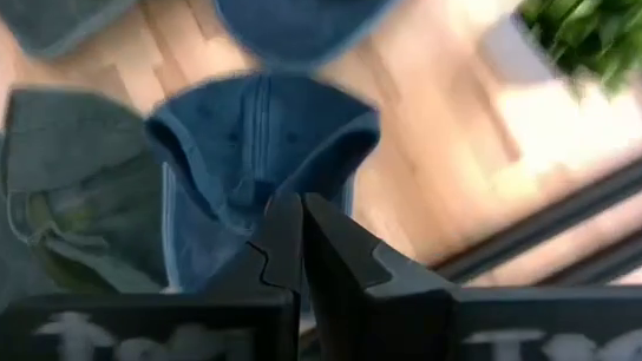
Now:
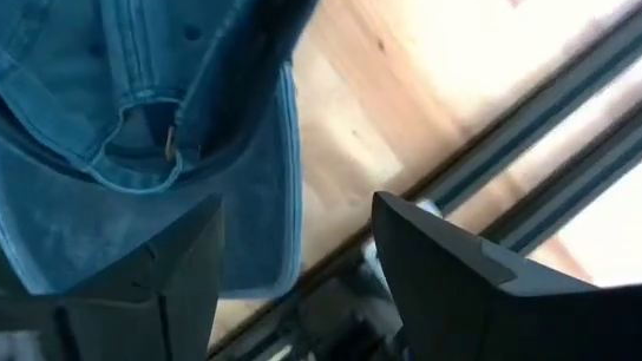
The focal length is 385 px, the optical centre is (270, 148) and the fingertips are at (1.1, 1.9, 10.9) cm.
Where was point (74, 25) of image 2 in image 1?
[224, 121]
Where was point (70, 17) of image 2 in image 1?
[224, 117]
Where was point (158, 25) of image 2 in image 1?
[275, 133]
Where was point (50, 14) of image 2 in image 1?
[213, 115]
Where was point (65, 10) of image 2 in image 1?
[227, 116]
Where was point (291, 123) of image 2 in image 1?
[348, 209]
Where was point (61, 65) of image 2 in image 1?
[212, 145]
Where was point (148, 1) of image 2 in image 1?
[272, 119]
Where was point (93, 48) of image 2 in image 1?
[231, 137]
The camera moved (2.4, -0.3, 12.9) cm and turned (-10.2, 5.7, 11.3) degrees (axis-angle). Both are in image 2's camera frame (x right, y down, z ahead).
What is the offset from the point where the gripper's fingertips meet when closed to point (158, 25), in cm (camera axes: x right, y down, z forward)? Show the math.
Same point in image 1: (275, 133)
Lens distortion: small
Without the rotation = (275, 133) rotated by (10.2, -5.7, -11.3) degrees = (226, 66)
Parallax in x = 226 - 158 = 68 px
Pixels from centre = 226 - 270 = -44 px
Depth = (focal length * move right - pixels from centre * move ahead) / parallax = (385 * 2.4 - (-44) * 12.9) / 68 = (924 - (-567.6)) / 68 = 1491.6 / 68 = 21.9 cm
Right of the camera = (x - centre x) * depth / focal length = (158 - 270) * 21.9 / 385 = -6.4 cm
Down from the camera = (y - centre y) * depth / focal length = (25 - 148) * 21.9 / 385 = -7.0 cm
From the fingertips = (right, down, depth) - fingertips = (-6.4, -7.0, 21.9) - (1.1, 1.9, 10.9) = (-7.5, -8.9, 11.0) cm
Between the fingers? no
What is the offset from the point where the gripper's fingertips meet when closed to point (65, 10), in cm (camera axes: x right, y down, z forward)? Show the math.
Same point in image 1: (227, 116)
Lens distortion: small
Without the rotation = (227, 116) rotated by (10.2, -5.7, -11.3) degrees = (173, 58)
Parallax in x = 173 - 65 = 108 px
Pixels from centre = 173 - 270 = -97 px
Depth = (focal length * move right - pixels from centre * move ahead) / parallax = (385 * 2.4 - (-97) * 12.9) / 108 = (924 - (-1251.3)) / 108 = 2175.3 / 108 = 20.1 cm
Right of the camera = (x - centre x) * depth / focal length = (65 - 270) * 20.1 / 385 = -10.7 cm
Down from the camera = (y - centre y) * depth / focal length = (10 - 148) * 20.1 / 385 = -7.2 cm
From the fingertips = (right, down, depth) - fingertips = (-10.7, -7.2, 20.1) - (1.1, 1.9, 10.9) = (-11.8, -9.1, 9.2) cm
Between the fingers? no
